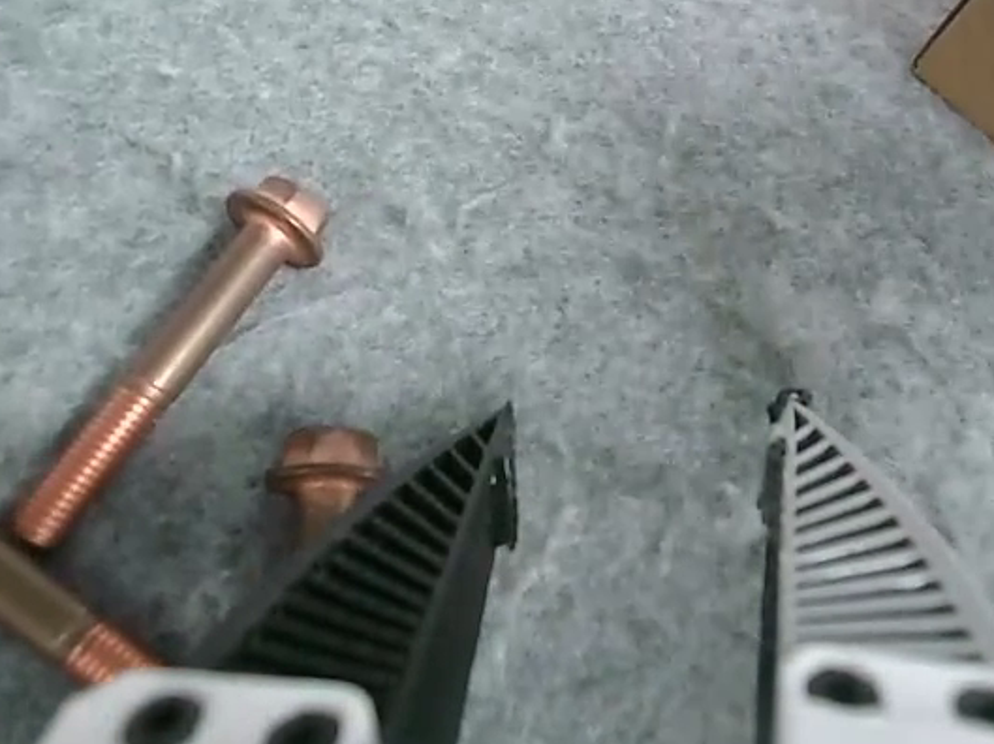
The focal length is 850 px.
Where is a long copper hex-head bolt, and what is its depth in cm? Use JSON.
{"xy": [279, 217], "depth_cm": 16.0}
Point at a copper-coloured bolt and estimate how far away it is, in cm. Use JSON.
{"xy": [326, 470], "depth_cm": 14.0}
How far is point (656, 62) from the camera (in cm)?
23.0
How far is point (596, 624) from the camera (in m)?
0.153
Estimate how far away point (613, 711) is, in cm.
14.7
